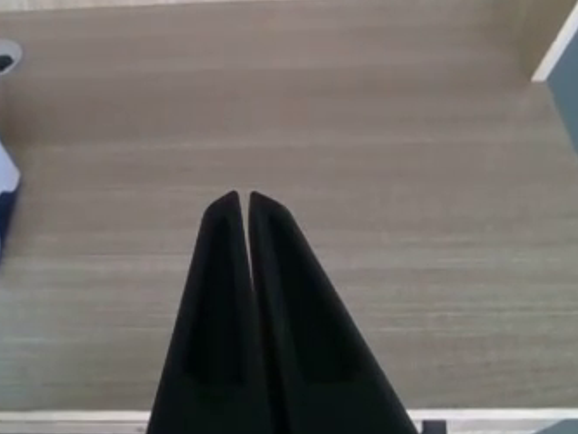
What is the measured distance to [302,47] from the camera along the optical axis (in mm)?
650

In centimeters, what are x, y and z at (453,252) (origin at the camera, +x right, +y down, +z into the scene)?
(14.0, 3.1, 51.9)

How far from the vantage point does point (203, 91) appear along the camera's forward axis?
0.60m

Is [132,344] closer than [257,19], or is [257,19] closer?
[132,344]

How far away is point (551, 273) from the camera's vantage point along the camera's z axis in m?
0.52

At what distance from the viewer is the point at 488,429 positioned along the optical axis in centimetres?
57.4

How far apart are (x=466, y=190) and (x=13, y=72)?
1.602ft

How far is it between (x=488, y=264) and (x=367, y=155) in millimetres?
148

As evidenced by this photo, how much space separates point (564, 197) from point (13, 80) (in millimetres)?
566

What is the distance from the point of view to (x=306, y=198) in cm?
53.6

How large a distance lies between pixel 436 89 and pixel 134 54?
32.6 cm

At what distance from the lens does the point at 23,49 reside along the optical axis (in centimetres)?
61.9

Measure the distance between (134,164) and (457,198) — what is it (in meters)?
0.30

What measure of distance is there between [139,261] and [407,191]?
25.4 centimetres

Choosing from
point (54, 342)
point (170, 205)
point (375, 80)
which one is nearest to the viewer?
point (54, 342)

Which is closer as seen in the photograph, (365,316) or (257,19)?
(365,316)

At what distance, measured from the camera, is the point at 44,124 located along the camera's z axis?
56.3 cm

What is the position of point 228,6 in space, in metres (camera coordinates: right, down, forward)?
(-0.073, -0.249, 0.678)

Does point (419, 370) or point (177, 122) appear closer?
point (419, 370)

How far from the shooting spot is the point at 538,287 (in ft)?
1.67

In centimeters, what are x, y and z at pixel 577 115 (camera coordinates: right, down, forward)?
(77.0, -27.4, 169.9)

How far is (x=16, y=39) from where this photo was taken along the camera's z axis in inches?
24.70

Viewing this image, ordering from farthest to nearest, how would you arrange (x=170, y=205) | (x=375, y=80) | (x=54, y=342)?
(x=375, y=80) > (x=170, y=205) > (x=54, y=342)
